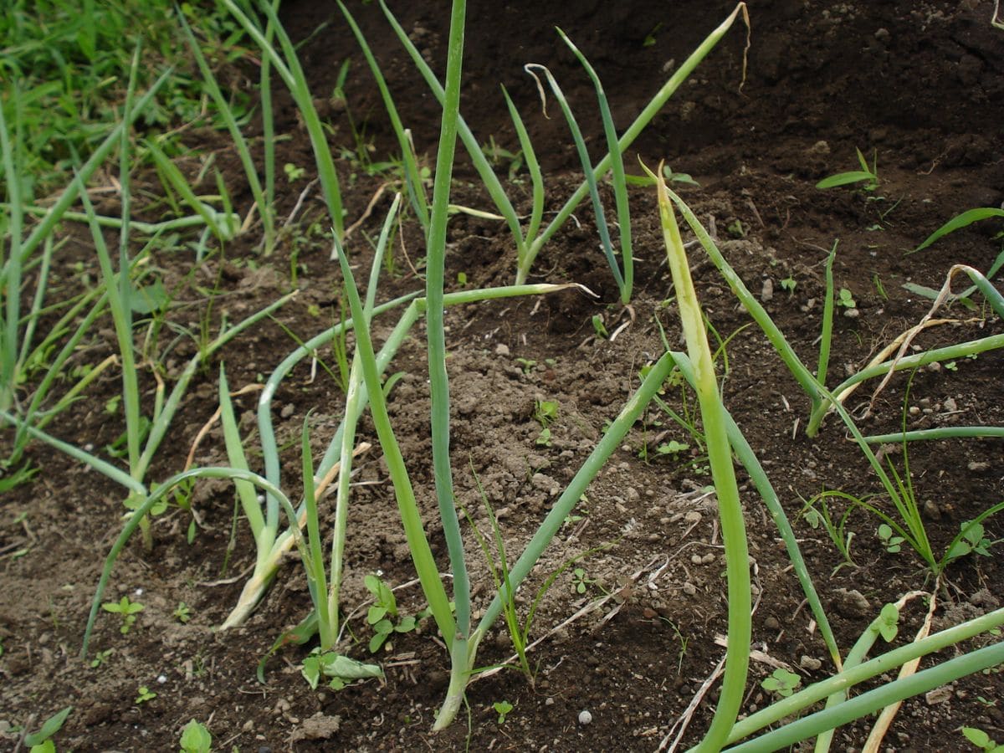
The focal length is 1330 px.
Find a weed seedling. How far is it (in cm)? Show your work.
Position in the image: (386, 613)
Opposite edges: (372, 574), (392, 633)
Apparent size = sqrt((392 - 372)^2 + (633 - 574)^2) = 62 px
Actual size ≈ 4.1 cm
Distance = focal length * actual size / apparent size = 1330 * 4.1 / 62 = 88.0 cm
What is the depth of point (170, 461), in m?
1.081
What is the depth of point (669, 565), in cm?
88.1
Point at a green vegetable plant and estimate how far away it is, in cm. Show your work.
Position in the image: (617, 174)
Opposite edges: (560, 29), (628, 300)
Apparent size = sqrt((628 - 560)^2 + (300 - 29)^2) = 279 px
Actual size ≈ 21.3 cm
Distance = focal length * actual size / apparent size = 1330 * 21.3 / 279 = 101.5 cm
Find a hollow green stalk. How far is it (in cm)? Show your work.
Position in the image: (347, 451)
Opposite edges: (323, 647), (400, 194)
Apparent size = sqrt((400 - 323)^2 + (647 - 194)^2) = 459 px
Actual size ≈ 30.8 cm
Distance = focal length * actual size / apparent size = 1330 * 30.8 / 459 = 89.2 cm
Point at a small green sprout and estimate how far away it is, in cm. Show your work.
Position in the image: (335, 669)
Opposite edges: (302, 668), (382, 673)
Apparent size = sqrt((382 - 302)^2 + (673 - 668)^2) = 80 px
Actual size ≈ 5.2 cm
Distance = focal length * actual size / apparent size = 1330 * 5.2 / 80 = 86.5 cm
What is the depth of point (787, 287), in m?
1.037
